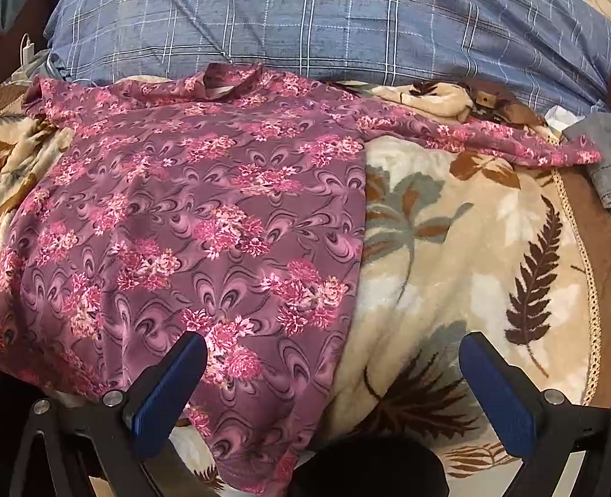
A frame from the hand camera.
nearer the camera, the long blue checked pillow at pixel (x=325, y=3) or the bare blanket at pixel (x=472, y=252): The bare blanket.
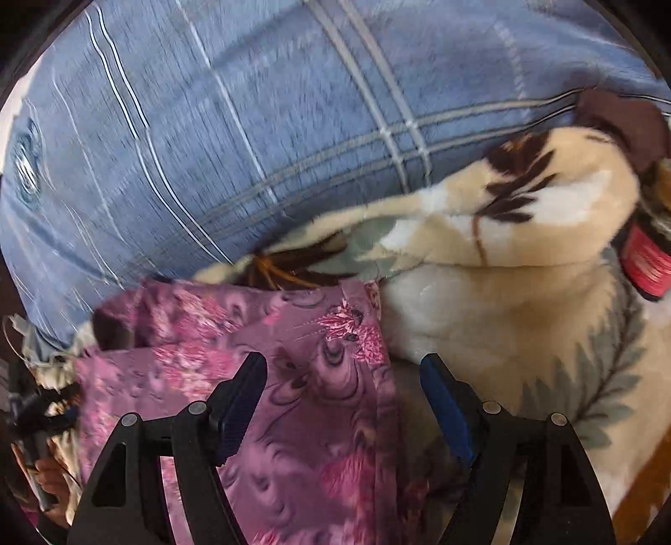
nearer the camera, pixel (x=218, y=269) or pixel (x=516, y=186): Pixel (x=516, y=186).
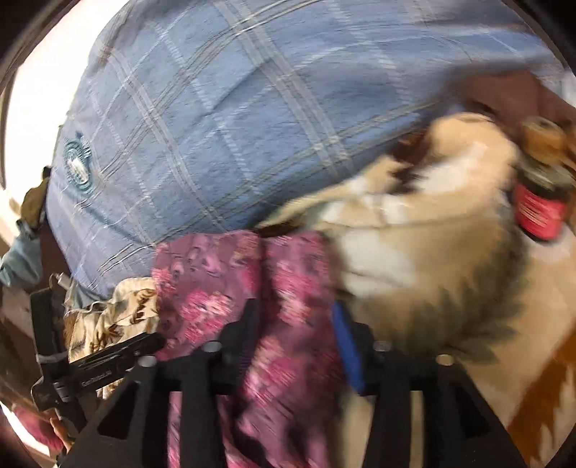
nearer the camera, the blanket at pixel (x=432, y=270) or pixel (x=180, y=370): Pixel (x=180, y=370).
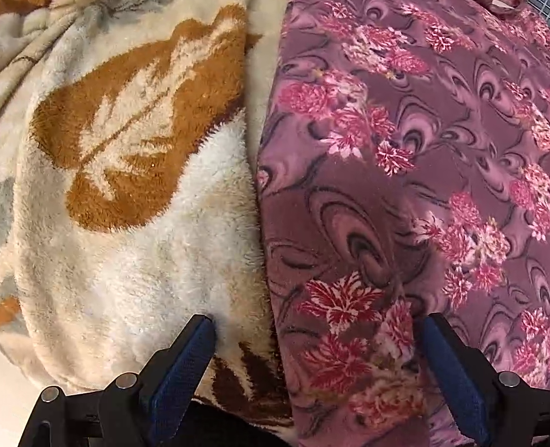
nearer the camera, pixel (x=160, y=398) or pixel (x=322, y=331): Pixel (x=160, y=398).
